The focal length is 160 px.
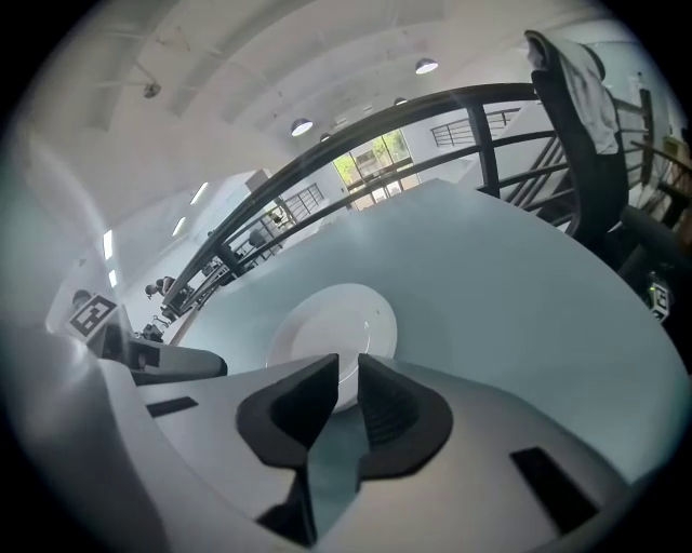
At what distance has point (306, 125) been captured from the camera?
9.076 feet

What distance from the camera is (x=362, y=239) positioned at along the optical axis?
35.2 centimetres

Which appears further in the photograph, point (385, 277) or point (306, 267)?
point (306, 267)

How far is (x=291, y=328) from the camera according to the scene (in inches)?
7.64

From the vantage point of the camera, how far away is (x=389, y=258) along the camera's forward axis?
0.25 metres

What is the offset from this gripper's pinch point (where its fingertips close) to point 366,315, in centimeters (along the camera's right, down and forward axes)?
(2.5, -1.0, 6.2)

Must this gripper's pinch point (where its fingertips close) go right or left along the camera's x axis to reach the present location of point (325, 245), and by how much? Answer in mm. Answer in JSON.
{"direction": "left", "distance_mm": 53}

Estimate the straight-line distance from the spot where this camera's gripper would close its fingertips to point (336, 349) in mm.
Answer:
57

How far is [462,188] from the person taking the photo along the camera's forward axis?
0.32 metres

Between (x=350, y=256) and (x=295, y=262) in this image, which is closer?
(x=350, y=256)

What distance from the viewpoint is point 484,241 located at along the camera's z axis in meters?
0.18

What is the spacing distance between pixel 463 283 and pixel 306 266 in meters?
0.33

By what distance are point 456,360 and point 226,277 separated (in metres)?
1.25

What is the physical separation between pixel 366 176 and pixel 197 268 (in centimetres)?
719.3

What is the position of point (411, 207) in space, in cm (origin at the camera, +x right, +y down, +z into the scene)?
(14.9, -16.0, 35.9)

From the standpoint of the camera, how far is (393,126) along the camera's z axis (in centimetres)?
44.6

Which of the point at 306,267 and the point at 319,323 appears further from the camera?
the point at 306,267

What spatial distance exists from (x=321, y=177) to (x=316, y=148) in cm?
706.6

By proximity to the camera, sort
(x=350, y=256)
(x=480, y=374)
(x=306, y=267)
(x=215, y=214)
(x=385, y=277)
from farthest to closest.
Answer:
1. (x=215, y=214)
2. (x=306, y=267)
3. (x=350, y=256)
4. (x=385, y=277)
5. (x=480, y=374)

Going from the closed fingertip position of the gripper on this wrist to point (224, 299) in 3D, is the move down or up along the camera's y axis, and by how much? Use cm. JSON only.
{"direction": "down", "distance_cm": 4.9}

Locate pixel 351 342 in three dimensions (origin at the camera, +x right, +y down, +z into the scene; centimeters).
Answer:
(0.3, 6.8, 15.7)

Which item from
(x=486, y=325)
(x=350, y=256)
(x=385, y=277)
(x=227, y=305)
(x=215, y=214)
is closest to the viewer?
(x=486, y=325)

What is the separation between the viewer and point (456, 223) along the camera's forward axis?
237mm

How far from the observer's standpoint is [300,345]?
7.15 inches

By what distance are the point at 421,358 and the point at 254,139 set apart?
5761mm

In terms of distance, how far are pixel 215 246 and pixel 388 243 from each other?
3.264 feet

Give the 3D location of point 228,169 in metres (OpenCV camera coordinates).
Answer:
(-2.670, -2.371, 2.785)
